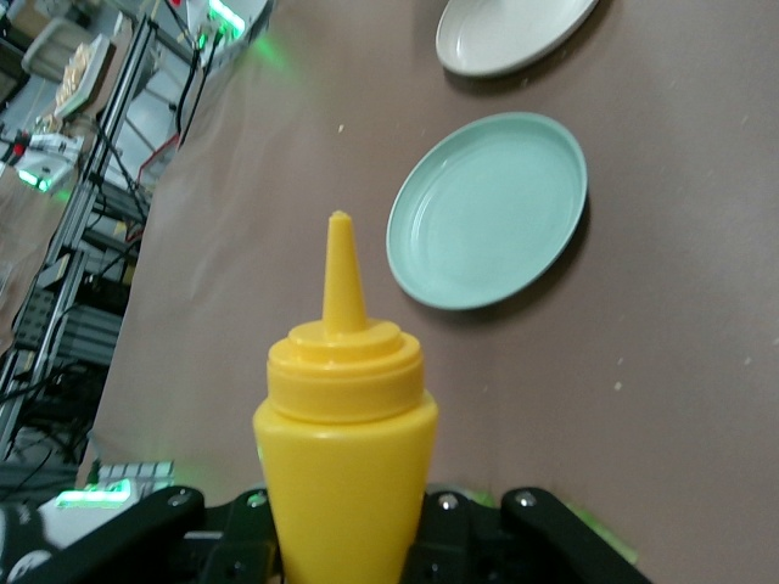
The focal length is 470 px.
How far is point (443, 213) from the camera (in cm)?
47.7
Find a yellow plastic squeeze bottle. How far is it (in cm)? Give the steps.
Location: (345, 422)
Edges: (267, 389), (436, 420)
Apparent size = sqrt((436 - 267)^2 + (420 - 389)^2) = 172 px
True size ≈ 3.7 cm
Distance from the camera = focal length * true size / apparent size = 470 * 3.7 / 172 = 10.1 cm
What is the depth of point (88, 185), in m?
1.50
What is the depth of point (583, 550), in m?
0.09
